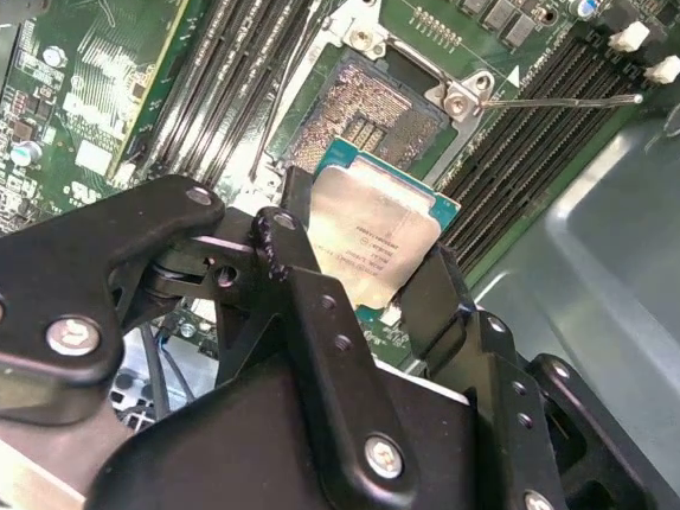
[request] Compute the depth of pixel 555,145 in camera coordinates. No need to be exact. Reply in plain English.
[reply] Close to 202mm.
[request] Work out how far pixel 601,442 is from the camera's viewpoint. No need to be exact. Reply in plain English.
[reply] Its depth is about 95mm.
[request] Estimate the distance between the camera and pixel 397,145. No need to be exact. Reply in plain English.
[reply] That's 202mm.
[request] How much farther from the camera is pixel 528,233 than pixel 260,335? No need to be exact. Reply in plain English.
[reply] The gap is 134mm.
[request] Estimate depth: pixel 127,308. No need to be exact. Reply in plain English.
[reply] Looks like 91mm.
[request] Under 300mm from the camera, pixel 571,346? Reply YES or NO.
[reply] YES
[request] Now find how far pixel 528,233 is from pixel 260,335. No need to be exact. Reply in plain English.
[reply] Best guess: 173mm.
[request] Not the pixel distance, the real one: how far is pixel 571,346 from pixel 397,145? No need to be exact. Reply in plain English.
[reply] Roughly 106mm.
